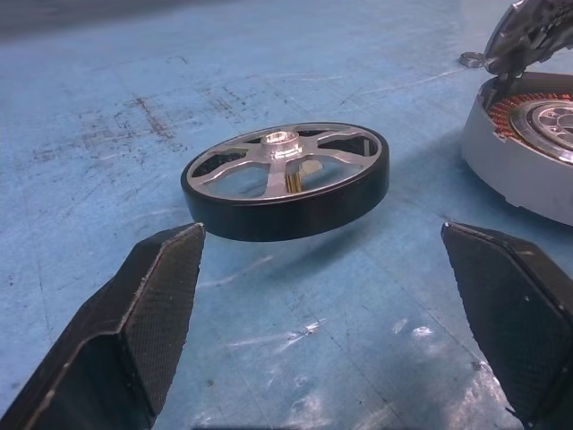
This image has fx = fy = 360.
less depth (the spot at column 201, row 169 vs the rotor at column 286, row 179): rotor at column 286, row 179
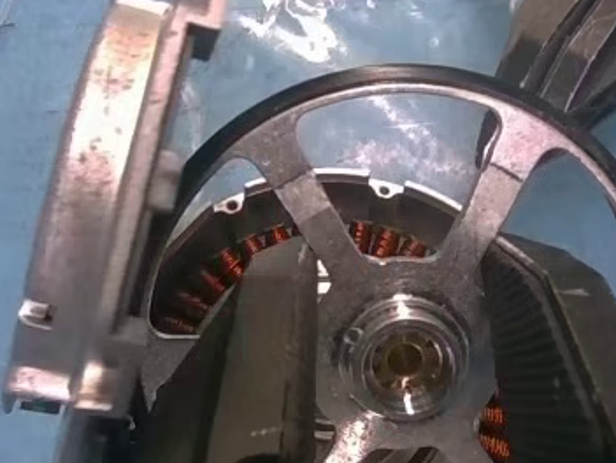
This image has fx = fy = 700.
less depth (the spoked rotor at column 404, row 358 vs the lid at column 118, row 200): lid
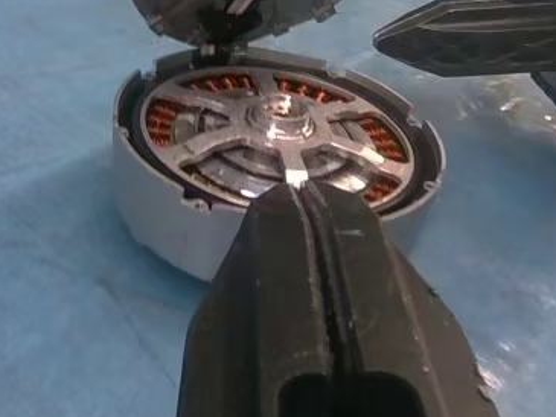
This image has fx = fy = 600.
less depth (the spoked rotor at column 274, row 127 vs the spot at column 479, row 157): spoked rotor at column 274, row 127
